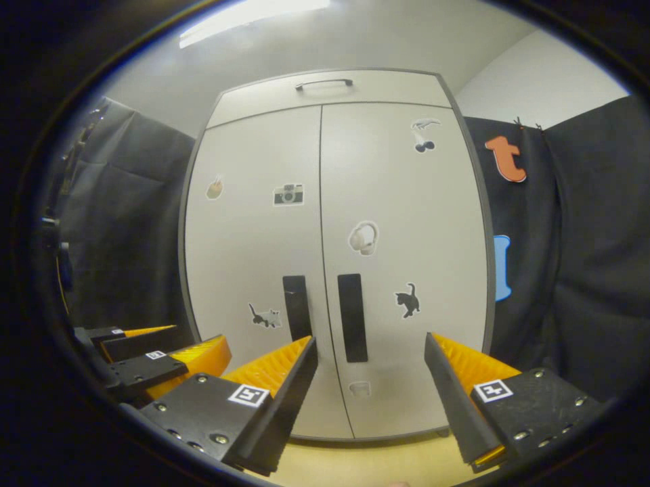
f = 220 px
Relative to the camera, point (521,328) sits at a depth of 0.561 m.
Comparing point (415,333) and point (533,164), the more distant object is point (533,164).
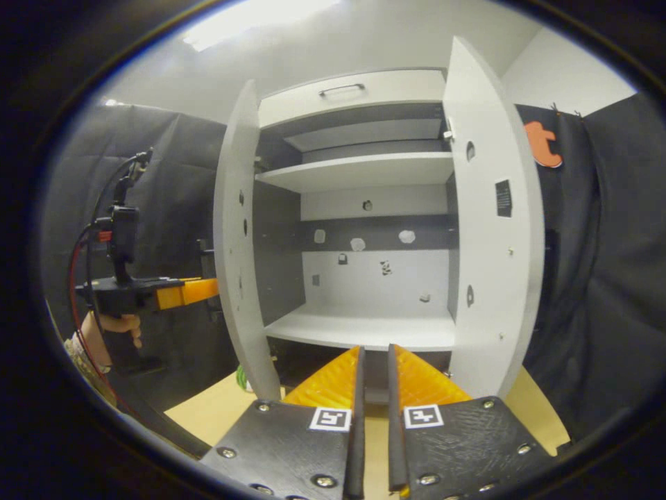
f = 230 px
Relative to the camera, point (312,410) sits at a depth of 0.065 m.
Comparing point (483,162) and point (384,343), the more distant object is point (384,343).
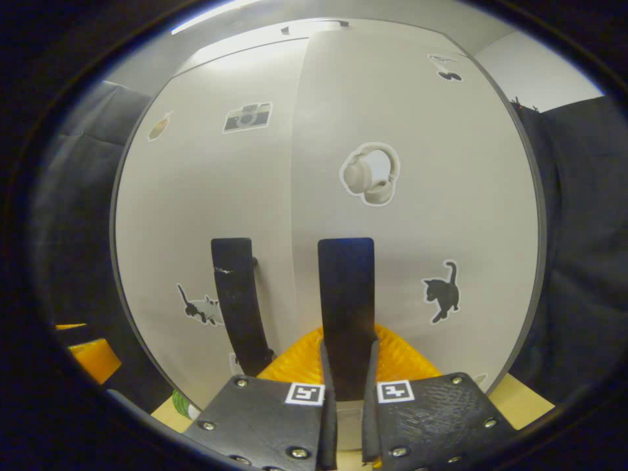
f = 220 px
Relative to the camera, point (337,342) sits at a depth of 0.110 m.
